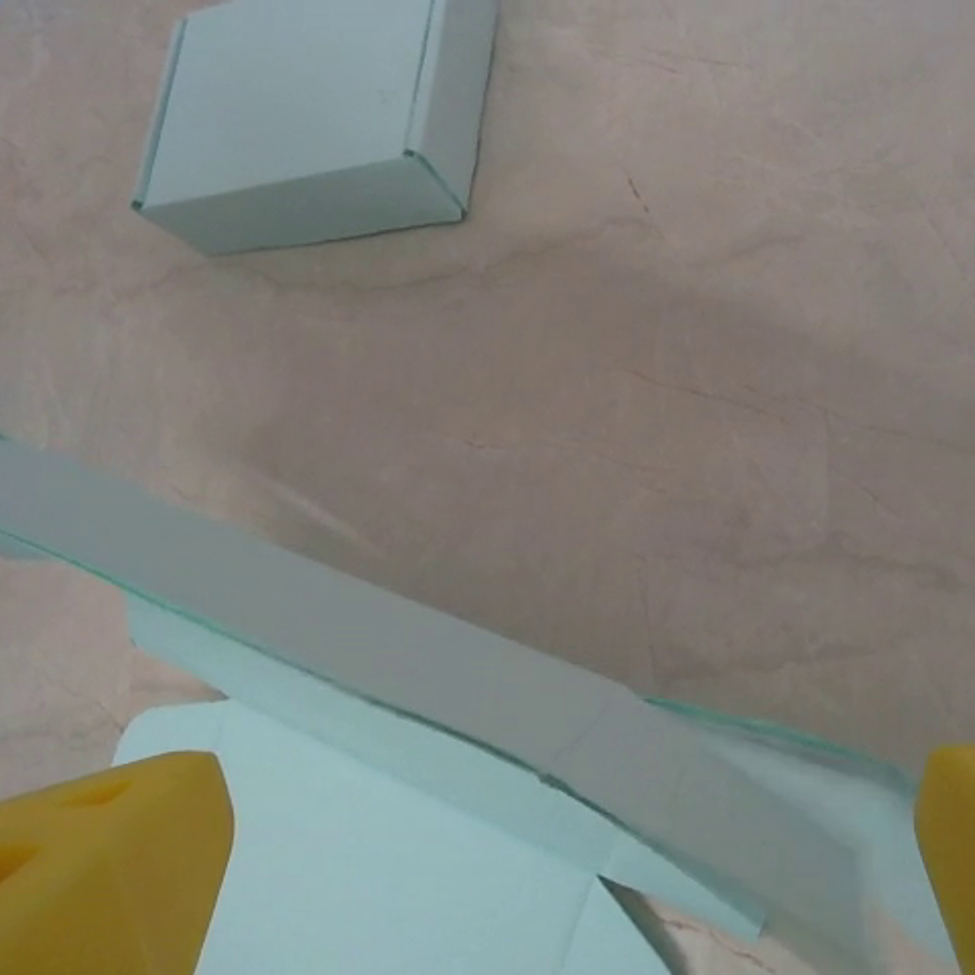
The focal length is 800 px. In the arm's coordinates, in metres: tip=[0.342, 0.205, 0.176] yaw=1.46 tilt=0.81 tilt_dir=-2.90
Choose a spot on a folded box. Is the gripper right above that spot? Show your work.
Folded box: pixel (303, 122)
Where the gripper would land: (754, 753)
Gap right in the picture ≈ -0.156 m
Gap up in the picture ≈ 0.245 m
Picture right, in the arm's axes = (cos(yaw), sin(yaw)) = (cos(1.46), sin(1.46)) = (0.111, 0.994)
Picture up, in the arm's axes = (-sin(yaw), cos(yaw)) = (-0.994, 0.111)
Move = gap right × picture right + gap up × picture up = -0.156 × (0.111, 0.994) + 0.245 × (-0.994, 0.111) = (-0.261, -0.128) m
Goal = tip + move = (0.342, 0.205) + (-0.261, -0.128) = (0.081, 0.077) m
Length of the move = √((-0.261)² + (-0.128)²) = 0.291 m
Lined up (within 0.02 m)? 0.291 ≥ 0.02, so no
